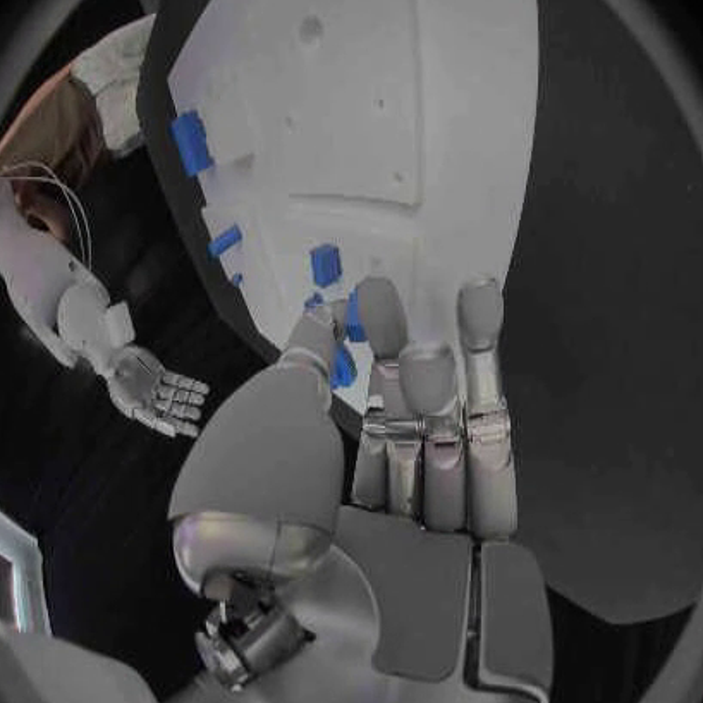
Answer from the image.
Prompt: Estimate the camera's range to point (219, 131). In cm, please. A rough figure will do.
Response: ~16 centimetres

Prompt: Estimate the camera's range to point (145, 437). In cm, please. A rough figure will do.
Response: ~80 centimetres

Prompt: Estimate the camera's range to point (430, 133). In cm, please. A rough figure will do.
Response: ~9 centimetres

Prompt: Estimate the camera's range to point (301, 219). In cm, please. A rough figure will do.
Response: ~17 centimetres

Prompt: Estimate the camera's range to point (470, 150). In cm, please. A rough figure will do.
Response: ~9 centimetres

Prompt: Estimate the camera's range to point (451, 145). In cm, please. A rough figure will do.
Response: ~9 centimetres

